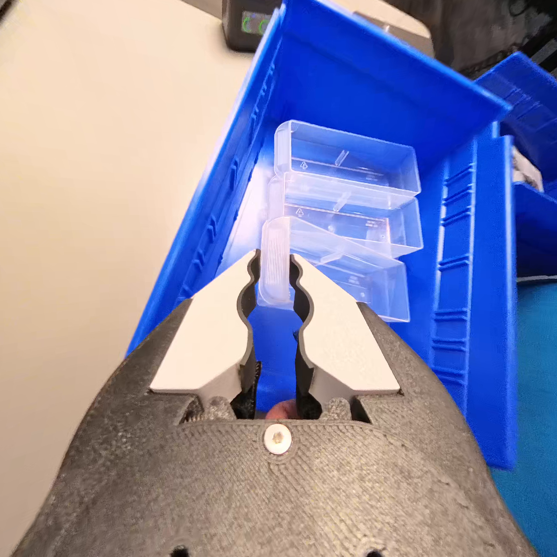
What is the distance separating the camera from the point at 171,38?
25.6 centimetres

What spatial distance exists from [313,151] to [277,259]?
0.17 m

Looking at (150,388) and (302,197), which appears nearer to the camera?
(150,388)

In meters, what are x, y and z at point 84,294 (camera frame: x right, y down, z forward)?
(-0.155, 0.013, 0.186)

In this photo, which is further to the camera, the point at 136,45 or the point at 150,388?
the point at 136,45

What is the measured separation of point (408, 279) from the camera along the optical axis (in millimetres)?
236

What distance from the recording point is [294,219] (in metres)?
0.21

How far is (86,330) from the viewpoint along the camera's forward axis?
0.596 feet

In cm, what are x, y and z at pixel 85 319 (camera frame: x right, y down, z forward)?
(-15.1, 3.2, 18.3)

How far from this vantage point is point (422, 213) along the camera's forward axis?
252 millimetres

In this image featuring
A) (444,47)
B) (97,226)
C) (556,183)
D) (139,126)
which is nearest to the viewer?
(97,226)

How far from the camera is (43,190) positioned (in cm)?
19.5

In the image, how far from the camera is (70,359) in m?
0.18

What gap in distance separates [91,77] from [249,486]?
34.2 cm

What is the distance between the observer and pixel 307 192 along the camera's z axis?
23.1cm

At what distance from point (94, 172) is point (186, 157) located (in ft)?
0.26

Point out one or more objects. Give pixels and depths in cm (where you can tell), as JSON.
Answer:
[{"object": "blue bin", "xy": [361, 90], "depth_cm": 22.1}, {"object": "clear drawer", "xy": [346, 271]}]

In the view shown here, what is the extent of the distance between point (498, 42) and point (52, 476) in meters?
3.65
